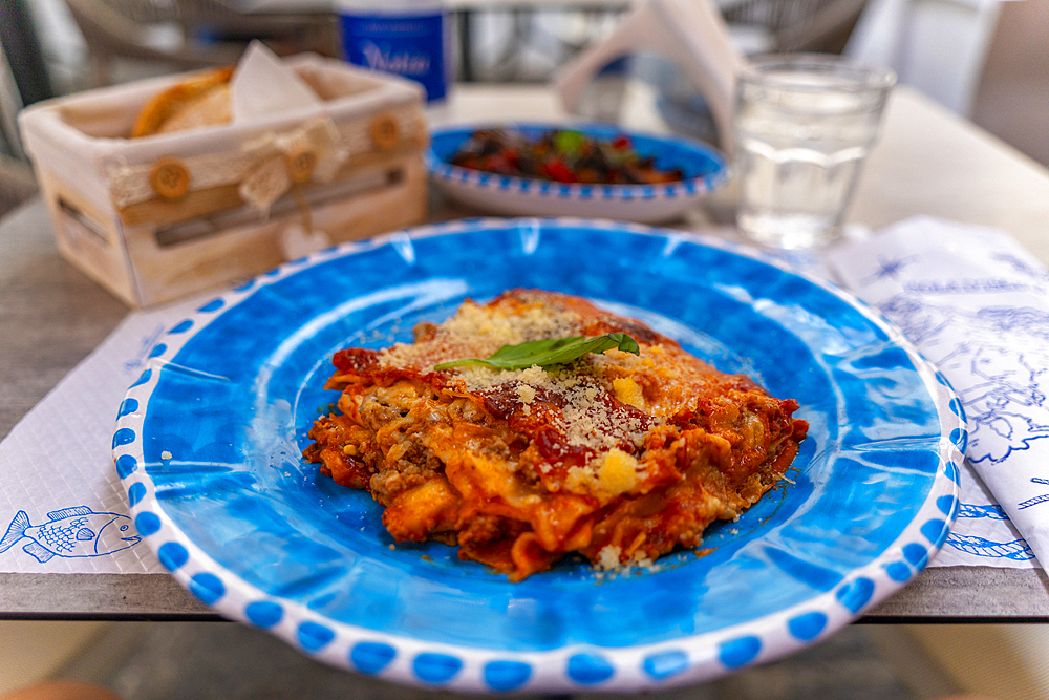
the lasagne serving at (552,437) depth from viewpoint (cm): 29.0
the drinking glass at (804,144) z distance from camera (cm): 46.9
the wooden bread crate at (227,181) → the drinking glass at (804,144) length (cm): 28.1
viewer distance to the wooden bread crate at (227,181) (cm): 40.4
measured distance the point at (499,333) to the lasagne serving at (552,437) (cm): 6.4
